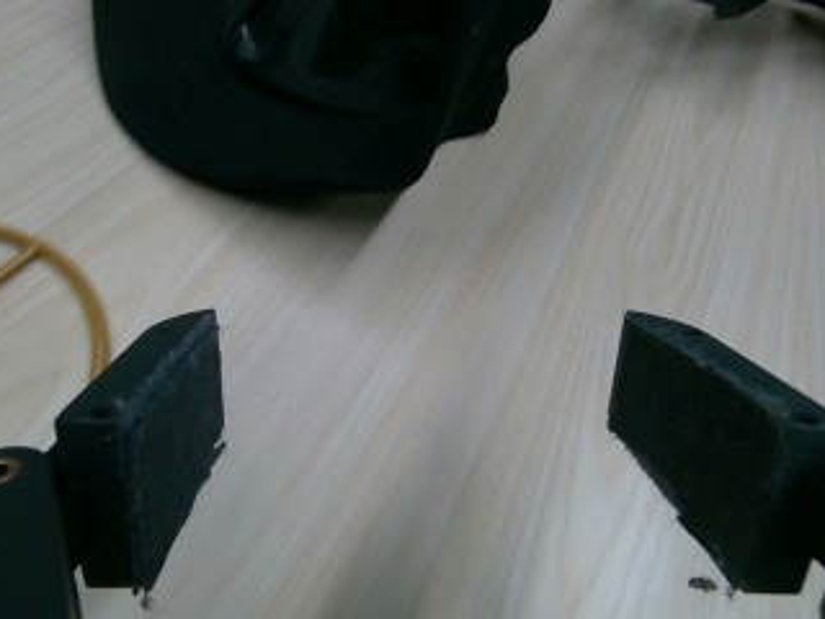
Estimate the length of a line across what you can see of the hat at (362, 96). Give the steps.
Physical size ~ 19.6 cm
Opposite edges: (106, 96), (504, 96)
Size in pixels = 504 - 106 = 398 px
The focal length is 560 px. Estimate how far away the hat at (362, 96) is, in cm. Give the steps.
Depth = focal length * physical size / size in pixels = 560 * 19.6 / 398 = 27.6 cm
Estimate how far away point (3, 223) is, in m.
0.22
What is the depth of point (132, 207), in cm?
23.0
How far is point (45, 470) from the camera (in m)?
0.06
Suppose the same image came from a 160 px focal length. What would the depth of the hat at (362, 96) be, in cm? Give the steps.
Depth = focal length * physical size / size in pixels = 160 * 19.6 / 398 = 7.9 cm
